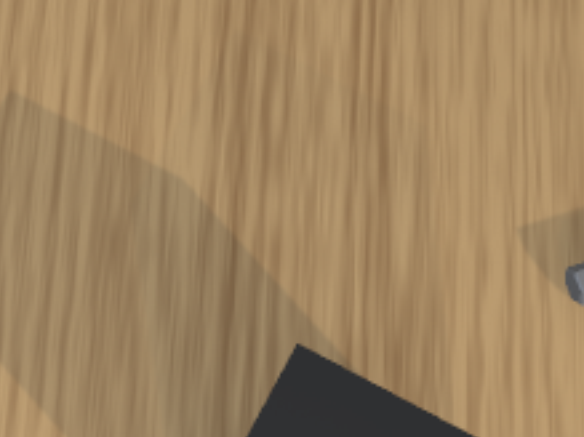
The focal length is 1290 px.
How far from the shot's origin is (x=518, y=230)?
1.031ft

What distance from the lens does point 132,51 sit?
1.058 feet

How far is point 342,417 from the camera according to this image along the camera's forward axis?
24.9 cm

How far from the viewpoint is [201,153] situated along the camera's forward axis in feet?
1.033
